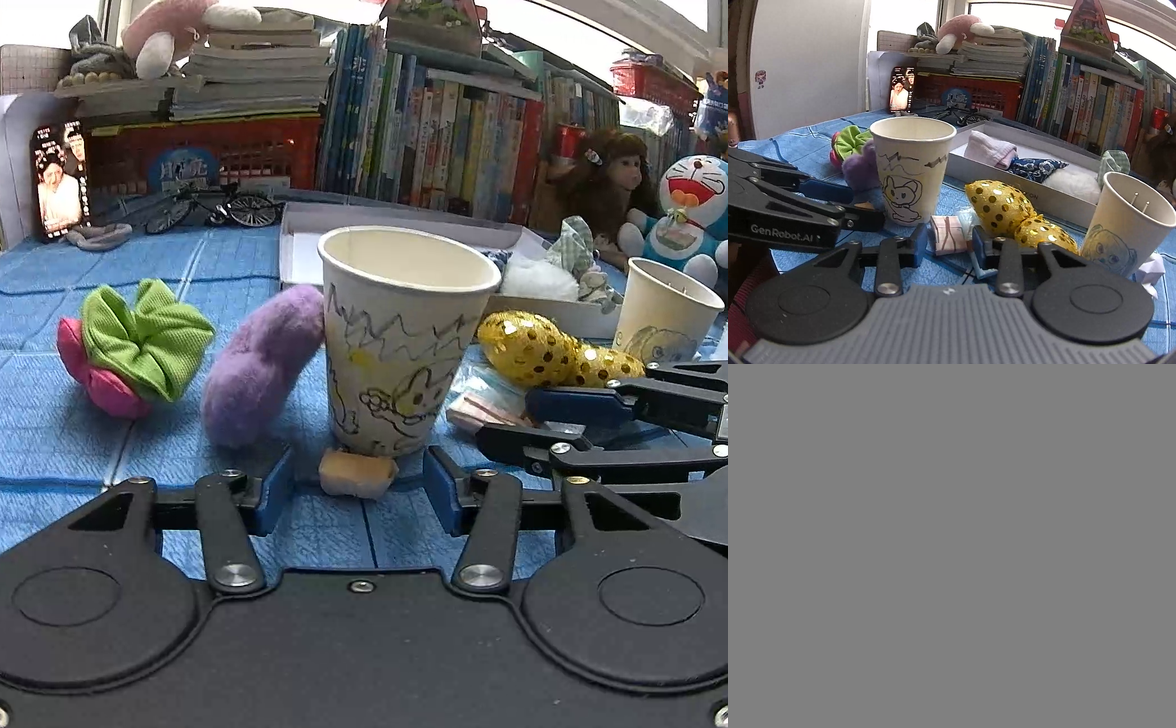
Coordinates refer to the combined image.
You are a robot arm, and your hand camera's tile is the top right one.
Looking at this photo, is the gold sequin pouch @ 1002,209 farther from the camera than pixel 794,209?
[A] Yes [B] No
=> A
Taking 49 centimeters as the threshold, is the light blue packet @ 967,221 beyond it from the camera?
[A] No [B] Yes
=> A
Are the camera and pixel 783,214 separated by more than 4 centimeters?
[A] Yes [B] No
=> A
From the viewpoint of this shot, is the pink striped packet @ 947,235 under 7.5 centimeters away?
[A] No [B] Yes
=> A
